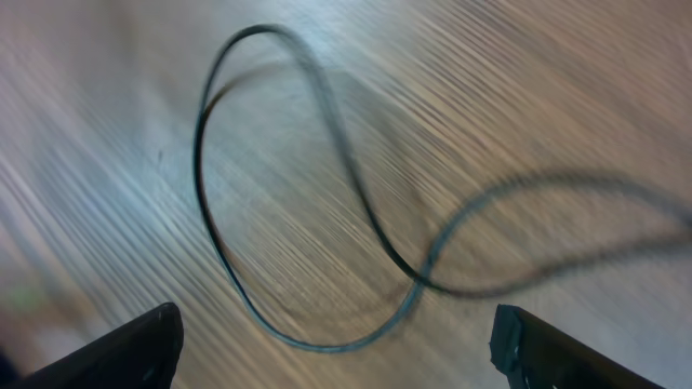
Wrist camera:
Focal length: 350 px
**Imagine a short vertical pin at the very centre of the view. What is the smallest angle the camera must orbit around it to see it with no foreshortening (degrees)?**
Approx. 71 deg.

